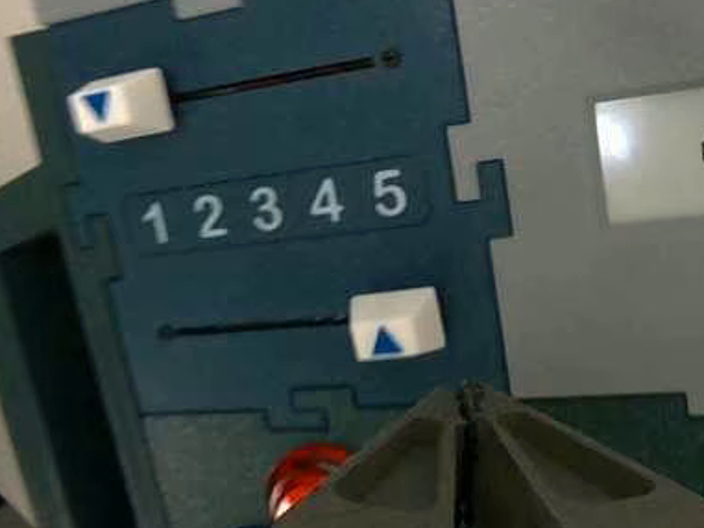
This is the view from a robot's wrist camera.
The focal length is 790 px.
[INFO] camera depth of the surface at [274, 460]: 199mm.
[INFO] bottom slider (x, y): [394, 322]
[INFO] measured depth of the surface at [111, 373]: 210mm.
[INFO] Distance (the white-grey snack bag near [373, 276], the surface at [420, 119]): No white-grey snack bag in view.
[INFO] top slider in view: Yes.
